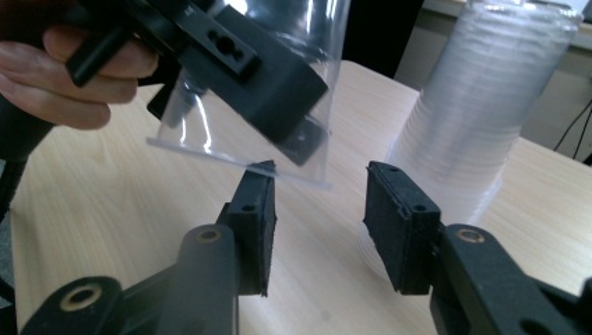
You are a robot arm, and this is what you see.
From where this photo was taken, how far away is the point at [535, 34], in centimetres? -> 13.5 cm
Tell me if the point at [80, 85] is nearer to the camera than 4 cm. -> No
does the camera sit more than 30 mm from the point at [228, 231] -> Yes
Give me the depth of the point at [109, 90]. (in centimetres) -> 13.6 cm
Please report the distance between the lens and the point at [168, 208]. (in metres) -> 0.257 m
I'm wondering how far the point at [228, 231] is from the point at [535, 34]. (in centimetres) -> 15.8 cm
